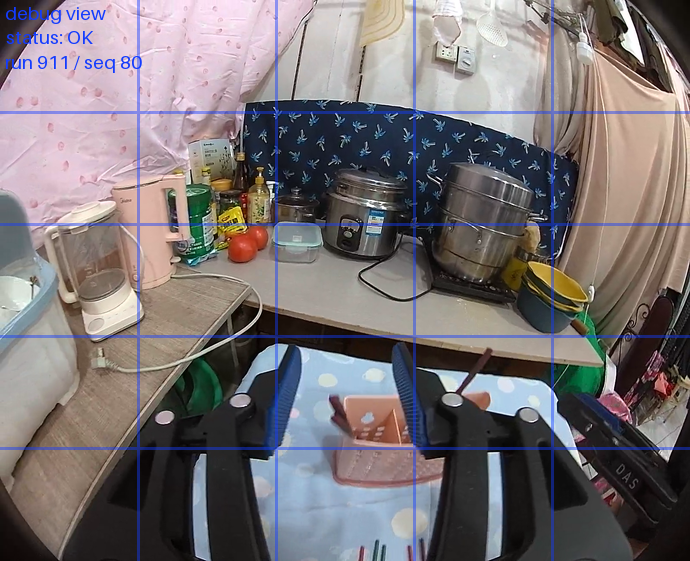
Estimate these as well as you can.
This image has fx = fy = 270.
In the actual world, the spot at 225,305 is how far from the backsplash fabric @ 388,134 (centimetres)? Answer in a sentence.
The 3D distance between the spot at 225,305 and the backsplash fabric @ 388,134 comes to 81.6 centimeters.
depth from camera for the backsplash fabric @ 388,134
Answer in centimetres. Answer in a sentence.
From the viewpoint of this photo, the backsplash fabric @ 388,134 is 87.9 centimeters away.
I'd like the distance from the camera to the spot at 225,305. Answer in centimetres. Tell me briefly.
The camera depth at the spot at 225,305 is 50.0 centimeters.
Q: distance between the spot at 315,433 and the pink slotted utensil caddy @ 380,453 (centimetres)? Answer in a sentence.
The Euclidean distance from the spot at 315,433 to the pink slotted utensil caddy @ 380,453 measures 16.1 centimeters.
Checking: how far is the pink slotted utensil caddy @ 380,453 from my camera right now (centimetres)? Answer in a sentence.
The distance from the camera to the pink slotted utensil caddy @ 380,453 is 23.4 centimeters.
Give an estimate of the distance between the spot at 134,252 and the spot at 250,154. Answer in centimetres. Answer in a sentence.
distance from the spot at 134,252 to the spot at 250,154 is roughly 75.4 centimeters
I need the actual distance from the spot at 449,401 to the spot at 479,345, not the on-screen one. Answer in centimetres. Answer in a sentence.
The distance from the spot at 449,401 to the spot at 479,345 is 55.8 centimeters.
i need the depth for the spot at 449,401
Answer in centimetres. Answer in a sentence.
From where the picture was taken, the spot at 449,401 is about 7.3 centimeters away.
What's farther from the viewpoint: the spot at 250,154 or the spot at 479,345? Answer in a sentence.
Of the spot at 250,154 and the spot at 479,345, the camera is farther from the spot at 250,154.
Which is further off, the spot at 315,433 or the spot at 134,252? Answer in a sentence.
Of the two, the spot at 315,433 and the spot at 134,252, the farther is the spot at 134,252.
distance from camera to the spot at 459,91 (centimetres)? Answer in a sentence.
In this image, the depth of the spot at 459,91 is roughly 82.8 centimeters.
